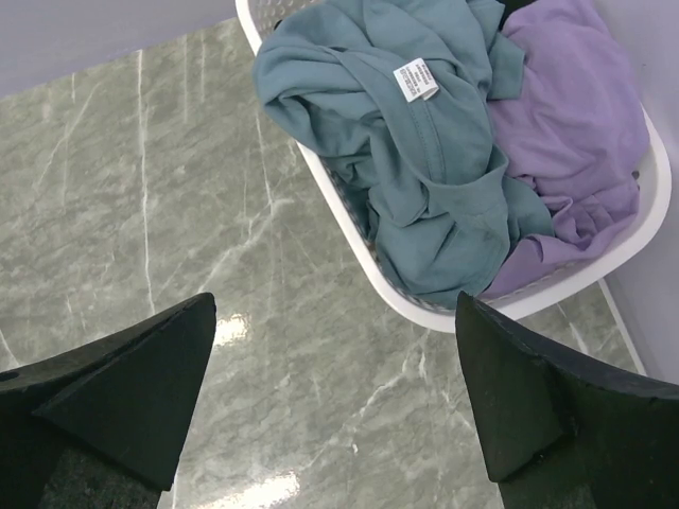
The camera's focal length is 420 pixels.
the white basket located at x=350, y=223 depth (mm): 295
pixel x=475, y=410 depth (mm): 125
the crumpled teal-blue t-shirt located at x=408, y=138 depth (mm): 263
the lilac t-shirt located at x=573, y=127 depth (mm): 285
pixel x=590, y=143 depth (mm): 285
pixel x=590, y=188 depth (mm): 305
